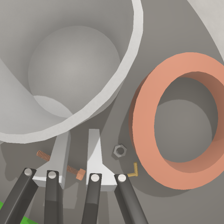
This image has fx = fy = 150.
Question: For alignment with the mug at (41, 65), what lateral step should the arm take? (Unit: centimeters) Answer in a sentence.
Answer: The lateral offset of the mug at (41, 65) from the gripper fingertips is 3.6 cm to the left.

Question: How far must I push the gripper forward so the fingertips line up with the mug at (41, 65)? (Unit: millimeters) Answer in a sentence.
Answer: In the pointing direction, the distance still to close between the jaws and the mug at (41, 65) is 45 mm.

